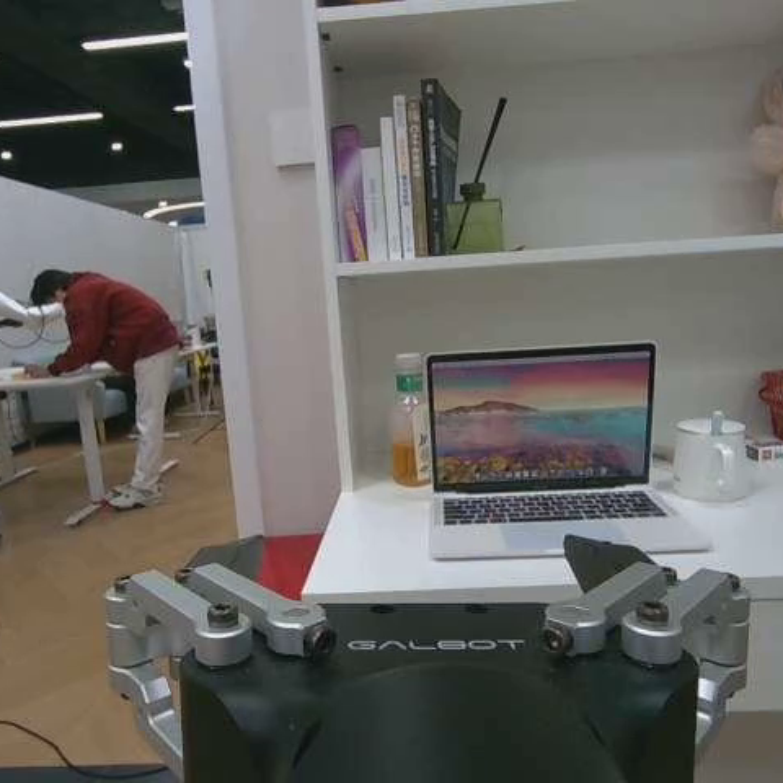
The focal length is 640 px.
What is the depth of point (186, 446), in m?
4.80
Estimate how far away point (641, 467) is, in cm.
88.1
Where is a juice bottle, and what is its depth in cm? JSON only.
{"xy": [410, 433], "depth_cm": 97.7}
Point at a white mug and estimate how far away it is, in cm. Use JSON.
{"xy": [712, 472], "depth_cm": 82.9}
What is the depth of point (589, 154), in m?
1.11
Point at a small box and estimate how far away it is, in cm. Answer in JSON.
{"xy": [762, 449], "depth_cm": 100.0}
